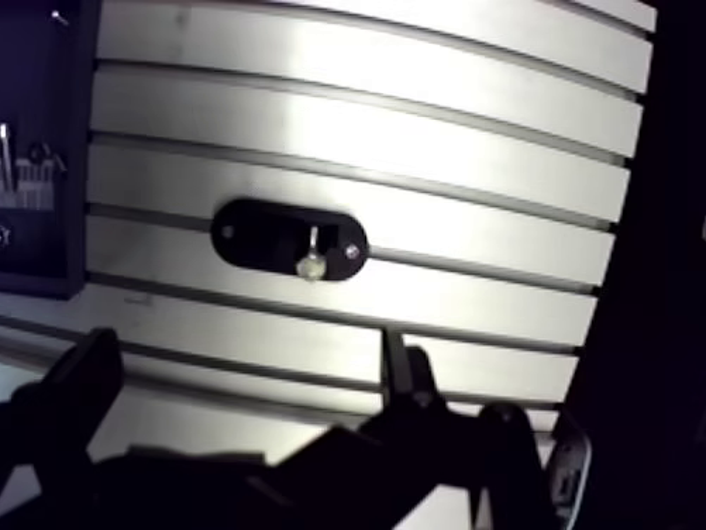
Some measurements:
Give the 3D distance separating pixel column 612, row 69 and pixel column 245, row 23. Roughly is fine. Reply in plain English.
The direct distance between pixel column 612, row 69 and pixel column 245, row 23 works out to 25 centimeters.

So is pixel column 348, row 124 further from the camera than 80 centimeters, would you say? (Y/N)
N.

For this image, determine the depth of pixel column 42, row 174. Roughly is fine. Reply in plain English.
The distance from the camera to pixel column 42, row 174 is 33 centimeters.

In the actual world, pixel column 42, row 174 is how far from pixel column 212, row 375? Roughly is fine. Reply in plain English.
The 3D distance between pixel column 42, row 174 and pixel column 212, row 375 comes to 19 centimeters.

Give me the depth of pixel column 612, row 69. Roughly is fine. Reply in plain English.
From the viewpoint of this photo, pixel column 612, row 69 is 34 centimeters away.

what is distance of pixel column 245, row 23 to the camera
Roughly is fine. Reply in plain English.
Looking through the camera, pixel column 245, row 23 is about 32 centimeters away.

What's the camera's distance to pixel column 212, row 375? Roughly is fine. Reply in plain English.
From where the picture was taken, pixel column 212, row 375 is about 38 centimeters away.

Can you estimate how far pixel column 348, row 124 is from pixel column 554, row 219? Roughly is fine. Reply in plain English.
Going straight from pixel column 554, row 219 to pixel column 348, row 124 covers 16 centimeters.

